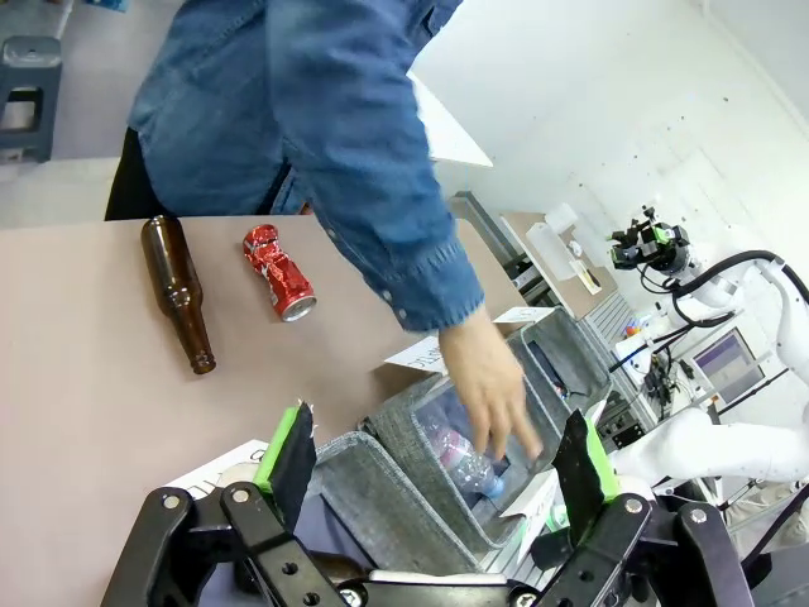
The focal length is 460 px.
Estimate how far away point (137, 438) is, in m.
0.380
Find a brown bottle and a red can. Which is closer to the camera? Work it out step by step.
Brown bottle: at (177, 297), depth: about 45.5 cm
Red can: at (279, 269), depth: about 58.7 cm
Depths: 45.5 < 58.7
Closer to the camera: brown bottle
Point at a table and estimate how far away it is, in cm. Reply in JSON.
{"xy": [87, 380], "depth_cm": 37.3}
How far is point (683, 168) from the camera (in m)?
2.850
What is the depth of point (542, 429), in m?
0.712
